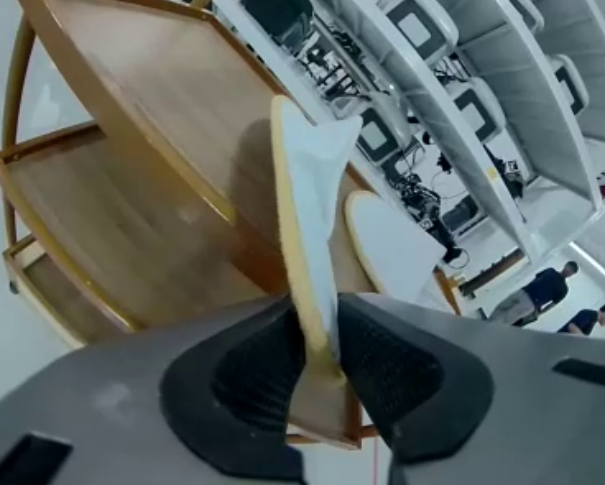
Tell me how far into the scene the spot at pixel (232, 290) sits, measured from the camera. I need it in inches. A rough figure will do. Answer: 16 inches
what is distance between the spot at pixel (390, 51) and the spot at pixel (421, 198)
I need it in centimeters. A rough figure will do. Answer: 75 centimeters
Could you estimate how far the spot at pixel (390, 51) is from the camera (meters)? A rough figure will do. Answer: 0.79 meters
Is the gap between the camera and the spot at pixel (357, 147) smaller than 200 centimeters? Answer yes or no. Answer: yes
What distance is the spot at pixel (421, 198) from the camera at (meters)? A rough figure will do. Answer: 1.21 meters
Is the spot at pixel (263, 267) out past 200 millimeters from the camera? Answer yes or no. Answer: no
